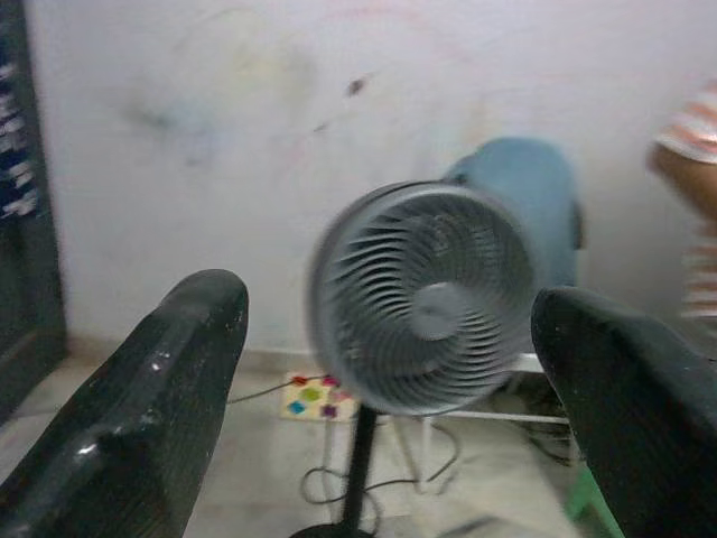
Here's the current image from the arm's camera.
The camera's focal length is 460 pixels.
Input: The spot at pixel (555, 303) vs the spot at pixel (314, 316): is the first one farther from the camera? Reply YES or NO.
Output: NO.
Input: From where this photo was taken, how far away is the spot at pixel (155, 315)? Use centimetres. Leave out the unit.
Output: 7.2
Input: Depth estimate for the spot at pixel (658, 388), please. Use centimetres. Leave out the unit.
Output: 6.3
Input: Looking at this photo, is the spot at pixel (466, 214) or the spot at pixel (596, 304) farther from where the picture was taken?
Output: spot at pixel (466, 214)
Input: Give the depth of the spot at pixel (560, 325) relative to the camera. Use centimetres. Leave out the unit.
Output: 9.2
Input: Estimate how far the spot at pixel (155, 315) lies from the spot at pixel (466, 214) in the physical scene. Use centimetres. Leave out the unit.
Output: 43.6
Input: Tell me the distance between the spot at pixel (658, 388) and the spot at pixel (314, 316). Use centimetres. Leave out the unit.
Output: 41.5
